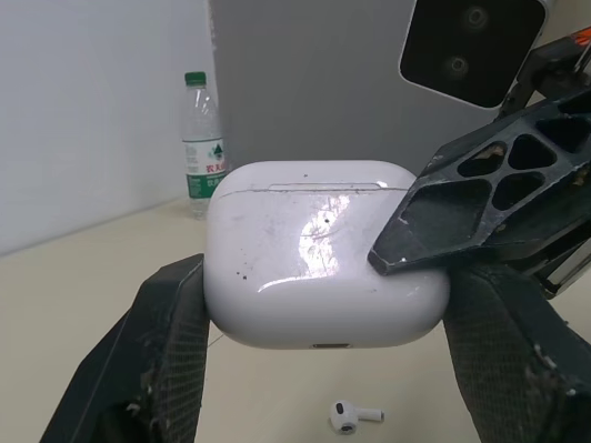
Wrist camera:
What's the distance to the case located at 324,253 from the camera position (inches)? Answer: About 3.5 in.
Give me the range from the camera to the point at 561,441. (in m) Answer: About 0.060 m.
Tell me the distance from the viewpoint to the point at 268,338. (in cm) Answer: About 8.6 cm.
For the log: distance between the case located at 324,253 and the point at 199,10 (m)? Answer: About 0.913 m.
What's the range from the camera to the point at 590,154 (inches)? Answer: About 3.2 in.
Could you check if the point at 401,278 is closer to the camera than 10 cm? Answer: Yes.
